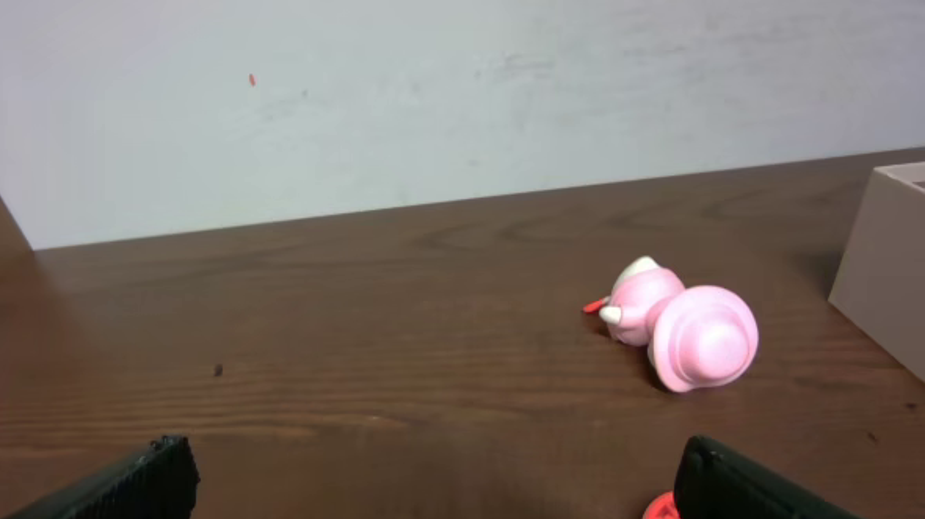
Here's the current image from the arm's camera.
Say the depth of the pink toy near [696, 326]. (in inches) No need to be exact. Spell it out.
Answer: Twelve inches
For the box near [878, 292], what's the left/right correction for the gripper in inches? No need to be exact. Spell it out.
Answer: Right: eleven inches
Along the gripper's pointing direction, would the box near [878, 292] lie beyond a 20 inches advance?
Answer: Nope
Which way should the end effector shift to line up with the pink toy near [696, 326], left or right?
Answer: Right
